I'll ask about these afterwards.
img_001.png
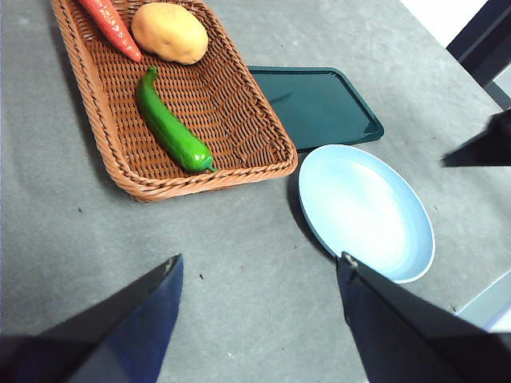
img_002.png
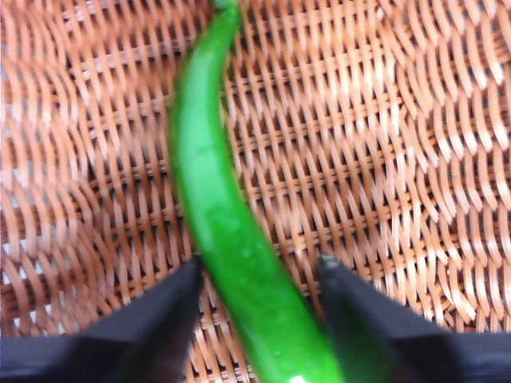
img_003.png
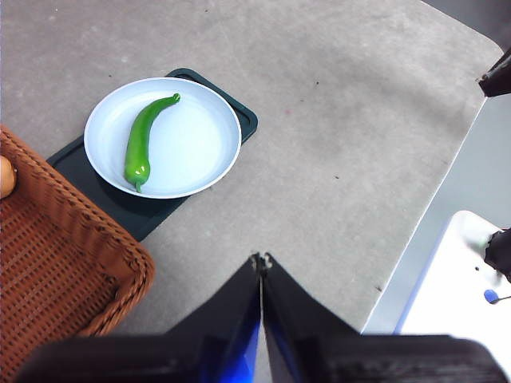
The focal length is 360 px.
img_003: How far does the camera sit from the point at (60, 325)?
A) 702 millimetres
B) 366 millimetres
B) 366 millimetres

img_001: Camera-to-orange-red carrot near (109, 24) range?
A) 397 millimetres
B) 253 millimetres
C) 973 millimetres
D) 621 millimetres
A) 397 millimetres

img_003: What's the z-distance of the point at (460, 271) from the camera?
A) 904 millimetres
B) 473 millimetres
B) 473 millimetres

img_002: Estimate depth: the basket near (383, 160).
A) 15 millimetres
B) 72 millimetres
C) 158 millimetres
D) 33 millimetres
C) 158 millimetres

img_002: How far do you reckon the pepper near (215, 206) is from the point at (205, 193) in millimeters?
6 millimetres

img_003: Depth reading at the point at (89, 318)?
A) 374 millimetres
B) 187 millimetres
A) 374 millimetres

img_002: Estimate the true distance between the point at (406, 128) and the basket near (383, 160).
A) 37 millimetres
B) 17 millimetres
B) 17 millimetres

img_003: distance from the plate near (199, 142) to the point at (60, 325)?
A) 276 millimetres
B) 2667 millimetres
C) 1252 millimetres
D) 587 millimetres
A) 276 millimetres

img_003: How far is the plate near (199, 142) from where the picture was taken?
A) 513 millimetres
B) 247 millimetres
A) 513 millimetres

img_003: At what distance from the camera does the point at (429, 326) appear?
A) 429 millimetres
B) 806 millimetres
A) 429 millimetres

